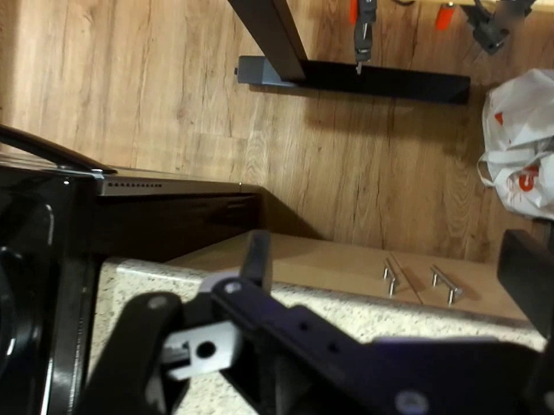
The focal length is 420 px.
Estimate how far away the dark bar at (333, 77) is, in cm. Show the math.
Real size: about 70.3 cm
Edge pixels: (237, 68), (468, 90)
Apparent size = sqrt((468 - 237)^2 + (90 - 68)^2) = 232 px
Depth = focal length * real size / apparent size = 420 * 70.3 / 232 = 127.3 cm
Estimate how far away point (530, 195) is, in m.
1.07
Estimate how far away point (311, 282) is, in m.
0.68
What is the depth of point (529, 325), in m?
0.45
